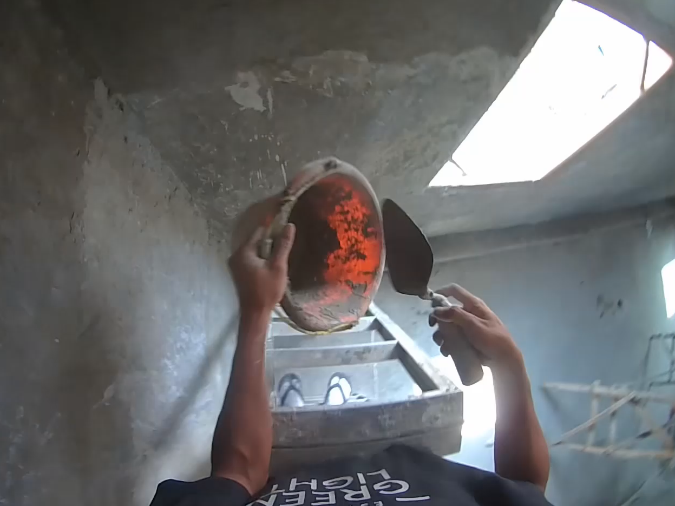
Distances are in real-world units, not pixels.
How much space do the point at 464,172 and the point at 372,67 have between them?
99.9 centimetres

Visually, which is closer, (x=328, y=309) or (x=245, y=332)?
(x=245, y=332)

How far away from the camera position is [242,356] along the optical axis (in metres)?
0.398

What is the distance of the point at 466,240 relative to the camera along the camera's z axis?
2.329 meters

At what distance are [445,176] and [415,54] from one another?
0.934 meters

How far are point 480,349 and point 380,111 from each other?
2.176 feet

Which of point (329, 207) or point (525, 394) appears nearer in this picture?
point (525, 394)

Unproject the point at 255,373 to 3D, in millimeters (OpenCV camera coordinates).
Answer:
(-100, 154, 394)

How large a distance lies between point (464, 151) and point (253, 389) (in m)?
1.488

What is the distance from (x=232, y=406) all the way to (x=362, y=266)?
0.382m

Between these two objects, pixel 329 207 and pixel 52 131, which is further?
pixel 329 207

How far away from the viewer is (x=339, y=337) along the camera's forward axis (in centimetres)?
225.0

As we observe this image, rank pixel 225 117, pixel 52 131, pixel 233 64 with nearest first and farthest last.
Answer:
pixel 52 131 < pixel 233 64 < pixel 225 117

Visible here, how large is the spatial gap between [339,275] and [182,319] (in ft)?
1.998

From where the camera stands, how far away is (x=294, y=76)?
649 millimetres

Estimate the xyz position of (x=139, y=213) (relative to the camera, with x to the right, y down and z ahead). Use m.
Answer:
(-0.475, -0.092, 0.699)

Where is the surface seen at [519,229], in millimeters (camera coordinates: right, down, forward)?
(1468, -166, 2392)

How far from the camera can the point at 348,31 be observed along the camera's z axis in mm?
545

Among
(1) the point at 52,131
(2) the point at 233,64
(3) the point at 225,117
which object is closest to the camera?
(1) the point at 52,131

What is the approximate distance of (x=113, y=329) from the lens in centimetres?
54.1

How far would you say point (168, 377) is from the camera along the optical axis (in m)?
0.808

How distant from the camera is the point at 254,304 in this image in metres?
0.404

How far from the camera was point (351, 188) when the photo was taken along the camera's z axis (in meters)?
0.615
